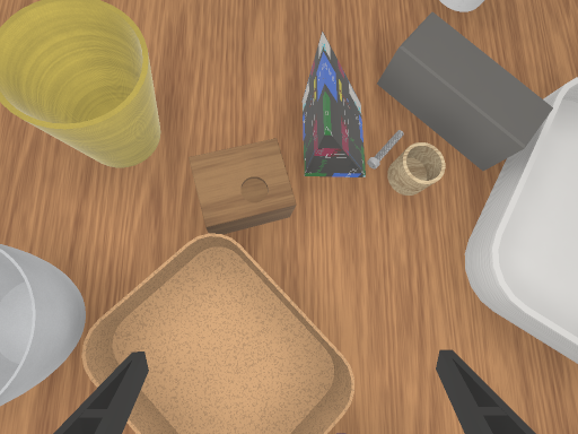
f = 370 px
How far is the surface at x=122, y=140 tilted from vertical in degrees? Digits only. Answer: 8
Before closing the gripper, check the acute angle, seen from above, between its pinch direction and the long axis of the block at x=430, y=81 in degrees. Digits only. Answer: 41
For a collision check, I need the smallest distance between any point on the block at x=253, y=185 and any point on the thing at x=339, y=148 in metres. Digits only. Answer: 0.020
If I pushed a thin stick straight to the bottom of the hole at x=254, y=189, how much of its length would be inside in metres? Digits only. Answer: 0.004
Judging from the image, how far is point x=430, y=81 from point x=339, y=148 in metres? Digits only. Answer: 0.099
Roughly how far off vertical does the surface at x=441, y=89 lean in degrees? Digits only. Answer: 1
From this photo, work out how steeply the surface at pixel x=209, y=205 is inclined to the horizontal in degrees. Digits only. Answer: 0
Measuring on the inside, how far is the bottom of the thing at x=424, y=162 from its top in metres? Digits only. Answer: 0.023
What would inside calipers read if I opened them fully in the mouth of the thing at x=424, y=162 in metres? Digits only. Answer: 0.027
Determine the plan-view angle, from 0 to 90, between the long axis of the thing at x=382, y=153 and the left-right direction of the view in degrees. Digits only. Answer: 48
